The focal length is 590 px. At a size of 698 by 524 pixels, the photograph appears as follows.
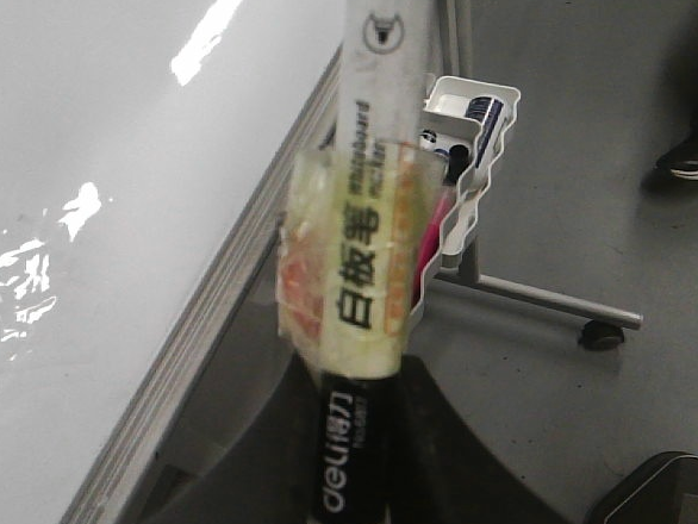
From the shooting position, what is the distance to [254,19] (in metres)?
0.269

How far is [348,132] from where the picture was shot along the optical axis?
0.305ft

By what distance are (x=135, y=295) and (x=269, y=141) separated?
91 millimetres

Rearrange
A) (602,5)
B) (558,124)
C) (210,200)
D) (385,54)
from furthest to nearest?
(602,5) → (558,124) → (210,200) → (385,54)

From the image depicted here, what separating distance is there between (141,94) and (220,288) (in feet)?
0.276

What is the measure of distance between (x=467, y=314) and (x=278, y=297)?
42.30 inches

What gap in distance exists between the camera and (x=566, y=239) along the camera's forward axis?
119.5 centimetres

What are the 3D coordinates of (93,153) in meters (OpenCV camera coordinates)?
(-0.096, -0.041, 0.221)

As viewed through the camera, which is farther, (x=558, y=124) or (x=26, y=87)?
(x=558, y=124)

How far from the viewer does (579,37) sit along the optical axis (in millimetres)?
1449

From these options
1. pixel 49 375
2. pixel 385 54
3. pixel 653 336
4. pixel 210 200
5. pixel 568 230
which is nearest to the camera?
pixel 385 54

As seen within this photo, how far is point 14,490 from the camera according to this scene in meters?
0.197

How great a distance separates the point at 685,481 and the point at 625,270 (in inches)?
15.63

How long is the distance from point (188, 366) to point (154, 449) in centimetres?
3.1

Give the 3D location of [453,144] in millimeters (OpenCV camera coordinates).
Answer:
(84, -94, 465)

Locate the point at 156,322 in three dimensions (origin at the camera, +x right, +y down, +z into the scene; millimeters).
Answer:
(-74, 23, 228)

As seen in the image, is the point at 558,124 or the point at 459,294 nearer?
the point at 459,294

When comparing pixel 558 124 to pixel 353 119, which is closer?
pixel 353 119

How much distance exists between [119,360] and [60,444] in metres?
0.033

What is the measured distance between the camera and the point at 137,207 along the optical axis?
0.229 m

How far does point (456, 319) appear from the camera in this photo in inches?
45.33

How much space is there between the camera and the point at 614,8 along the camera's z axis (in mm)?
1476

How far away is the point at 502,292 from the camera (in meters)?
1.101
